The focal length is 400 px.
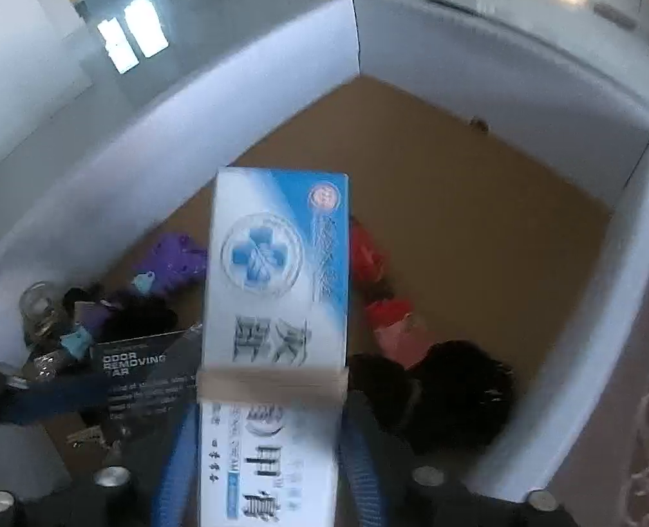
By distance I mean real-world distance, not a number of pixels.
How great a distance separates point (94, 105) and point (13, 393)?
1.780 m

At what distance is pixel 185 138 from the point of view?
0.901 ft

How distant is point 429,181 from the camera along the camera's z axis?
317 millimetres

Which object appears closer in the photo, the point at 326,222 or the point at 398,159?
the point at 326,222

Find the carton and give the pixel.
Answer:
[647, 257]

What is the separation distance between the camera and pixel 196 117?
27.2cm

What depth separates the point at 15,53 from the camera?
1000 millimetres

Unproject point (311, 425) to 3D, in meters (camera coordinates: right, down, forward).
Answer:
(-0.003, 0.044, 0.102)

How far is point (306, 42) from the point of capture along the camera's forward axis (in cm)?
30.4

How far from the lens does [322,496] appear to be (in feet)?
0.316

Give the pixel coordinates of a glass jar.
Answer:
[42, 302]

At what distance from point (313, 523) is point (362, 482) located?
0.025 metres

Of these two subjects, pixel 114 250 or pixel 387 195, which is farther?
pixel 387 195

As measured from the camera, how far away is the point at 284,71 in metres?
0.309

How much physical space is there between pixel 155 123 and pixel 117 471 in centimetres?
24.1

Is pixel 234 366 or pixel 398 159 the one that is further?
pixel 398 159

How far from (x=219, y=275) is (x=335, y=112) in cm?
30.1

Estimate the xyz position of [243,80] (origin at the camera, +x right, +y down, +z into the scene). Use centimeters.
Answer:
(-5.8, -14.5, 28.4)

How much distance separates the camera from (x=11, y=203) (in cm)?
118.5
